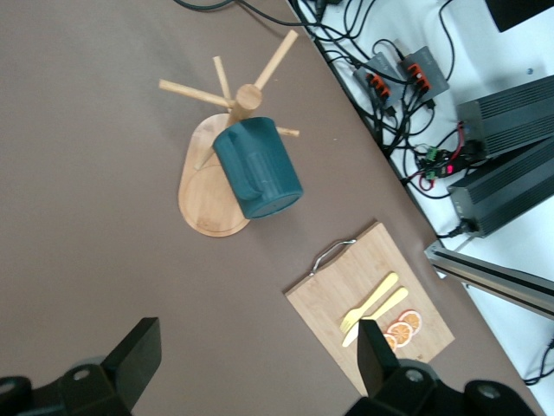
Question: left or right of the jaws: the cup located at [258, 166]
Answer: left

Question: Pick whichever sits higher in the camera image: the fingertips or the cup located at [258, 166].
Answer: the cup located at [258, 166]

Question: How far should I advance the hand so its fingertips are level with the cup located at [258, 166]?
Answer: ~7.9 inches

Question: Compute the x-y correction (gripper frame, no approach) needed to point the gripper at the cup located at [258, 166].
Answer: left: 0.5 inches, up: 3.6 inches

